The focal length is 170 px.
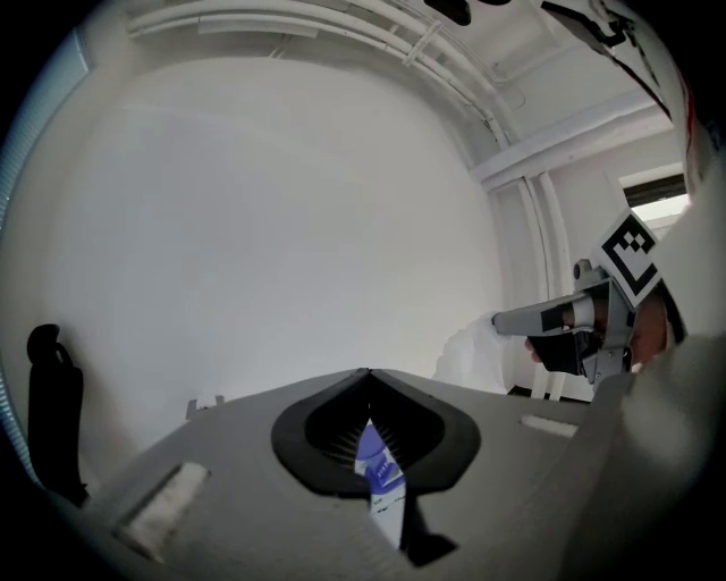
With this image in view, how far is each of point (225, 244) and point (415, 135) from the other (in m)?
1.206

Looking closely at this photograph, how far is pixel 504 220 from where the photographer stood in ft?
4.226

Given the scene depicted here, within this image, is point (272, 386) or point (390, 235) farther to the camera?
point (390, 235)

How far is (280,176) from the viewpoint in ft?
1.657

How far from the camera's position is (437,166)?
2.971 feet

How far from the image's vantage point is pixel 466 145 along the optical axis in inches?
47.26

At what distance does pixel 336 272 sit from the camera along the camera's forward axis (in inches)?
22.58

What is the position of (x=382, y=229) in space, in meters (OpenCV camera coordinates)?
(0.072, -0.236, 0.673)

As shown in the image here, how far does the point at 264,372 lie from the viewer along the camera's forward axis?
0.450 meters

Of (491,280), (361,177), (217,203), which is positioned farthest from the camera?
(491,280)

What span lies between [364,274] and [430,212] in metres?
0.518

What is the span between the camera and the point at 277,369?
0.467 m

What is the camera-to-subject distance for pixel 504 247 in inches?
49.04

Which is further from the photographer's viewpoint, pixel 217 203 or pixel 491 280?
pixel 491 280

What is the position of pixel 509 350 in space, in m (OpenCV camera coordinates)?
(1.247, 0.538, 1.170)

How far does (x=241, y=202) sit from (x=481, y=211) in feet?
4.849

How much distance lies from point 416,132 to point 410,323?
119.7cm
